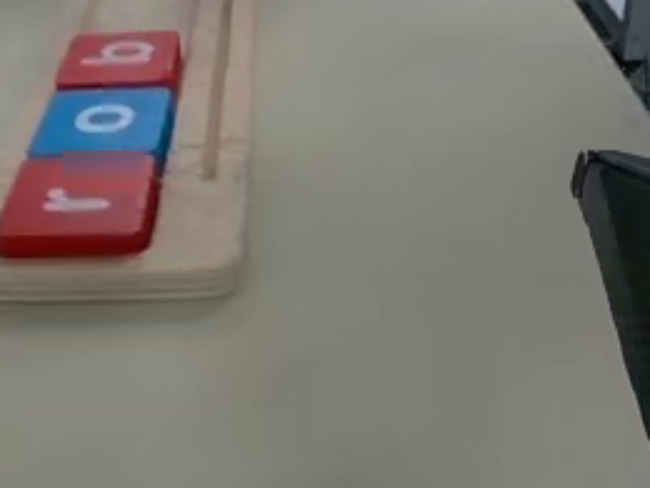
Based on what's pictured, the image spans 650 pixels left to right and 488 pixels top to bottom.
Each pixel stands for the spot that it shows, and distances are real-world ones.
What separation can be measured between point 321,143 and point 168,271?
0.211 feet

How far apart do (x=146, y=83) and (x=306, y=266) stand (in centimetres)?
7.0

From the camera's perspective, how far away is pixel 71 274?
0.614 feet

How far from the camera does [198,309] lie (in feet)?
0.617

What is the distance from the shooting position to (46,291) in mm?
187

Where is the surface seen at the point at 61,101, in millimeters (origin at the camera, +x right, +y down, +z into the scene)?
(-64, -34, 231)

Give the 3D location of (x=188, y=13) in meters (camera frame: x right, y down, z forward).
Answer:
(-0.040, -0.068, 0.285)

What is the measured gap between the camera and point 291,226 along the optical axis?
0.210 meters

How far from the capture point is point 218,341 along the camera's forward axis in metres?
0.181

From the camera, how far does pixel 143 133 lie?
8.55 inches

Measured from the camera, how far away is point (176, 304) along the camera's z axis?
189 millimetres

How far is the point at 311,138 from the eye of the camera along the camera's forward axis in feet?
0.784

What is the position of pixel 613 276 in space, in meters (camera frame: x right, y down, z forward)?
(0.027, 0.003, 0.101)

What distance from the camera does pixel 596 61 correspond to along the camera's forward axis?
0.268 meters
